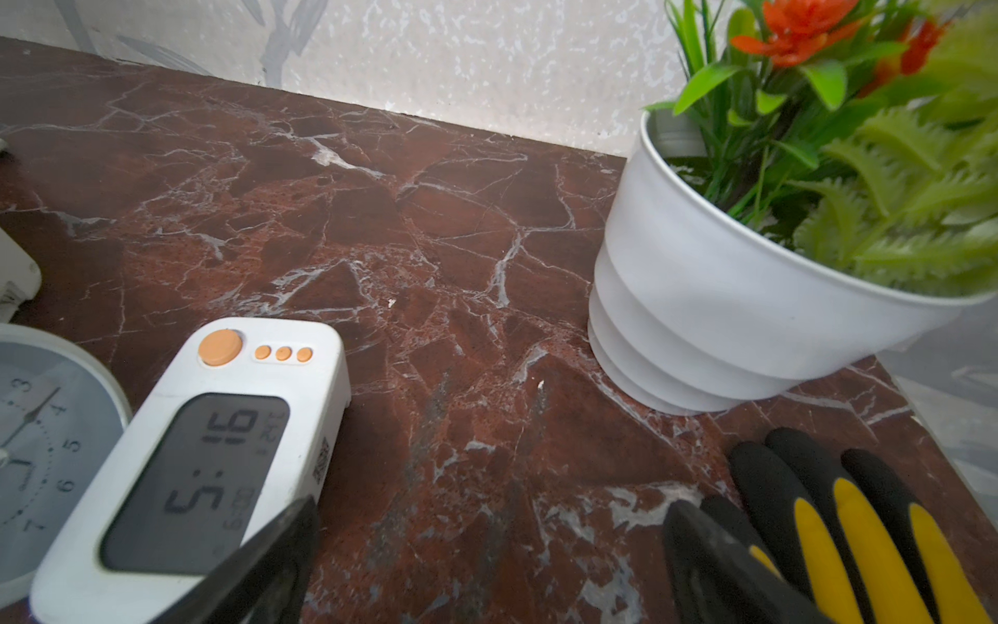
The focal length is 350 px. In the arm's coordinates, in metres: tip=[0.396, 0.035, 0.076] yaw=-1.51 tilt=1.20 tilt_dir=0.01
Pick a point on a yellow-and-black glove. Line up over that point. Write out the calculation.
Yellow-and-black glove: at (842, 534)
Spot straight below the gripper: (468, 561)
Offset right in the image ≈ 0.156 m
Offset up in the image ≈ 0.011 m
Image right, in the arm's axes = (cos(yaw), sin(yaw)) = (cos(-1.51), sin(-1.51)) = (0.061, -0.998)
Image up, in the arm's axes = (-sin(yaw), cos(yaw)) = (0.998, 0.061)
Move = offset right * image right + offset up * image up = 0.156 * (0.061, -0.998) + 0.011 * (0.998, 0.061) = (0.020, -0.155) m
Goal = tip + move = (0.396, 0.035) + (0.020, -0.155) = (0.416, -0.120) m
Length of the move = sqrt(0.020^2 + (-0.155)^2) = 0.156 m
Lined up already (within 0.02 m)? 0.156 >= 0.02, so no
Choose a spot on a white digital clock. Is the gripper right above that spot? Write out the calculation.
White digital clock: at (215, 449)
Spot straight below the gripper: (468, 561)
Offset right in the image ≈ -0.094 m
Offset up in the image ≈ 0.023 m
Image right, in the arm's axes = (cos(yaw), sin(yaw)) = (cos(-1.51), sin(-1.51)) = (0.061, -0.998)
Image up, in the arm's axes = (-sin(yaw), cos(yaw)) = (0.998, 0.061)
Move = offset right * image right + offset up * image up = -0.094 * (0.061, -0.998) + 0.023 * (0.998, 0.061) = (0.017, 0.095) m
Goal = tip + move = (0.396, 0.035) + (0.017, 0.095) = (0.413, 0.130) m
Length of the move = sqrt(0.017^2 + 0.095^2) = 0.097 m
Lined up (within 0.02 m)? 0.097 >= 0.02, so no
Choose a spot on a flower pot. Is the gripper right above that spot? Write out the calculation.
Flower pot: at (701, 302)
Spot straight below the gripper: (468, 561)
Offset right in the image ≈ 0.075 m
Offset up in the image ≈ 0.064 m
Image right, in the arm's axes = (cos(yaw), sin(yaw)) = (cos(-1.51), sin(-1.51)) = (0.061, -0.998)
Image up, in the arm's axes = (-sin(yaw), cos(yaw)) = (0.998, 0.061)
Move = offset right * image right + offset up * image up = 0.075 * (0.061, -0.998) + 0.064 * (0.998, 0.061) = (0.068, -0.071) m
Goal = tip + move = (0.396, 0.035) + (0.068, -0.071) = (0.464, -0.036) m
Length of the move = sqrt(0.068^2 + (-0.071)^2) = 0.098 m
Lined up (within 0.02 m)? 0.098 >= 0.02, so no
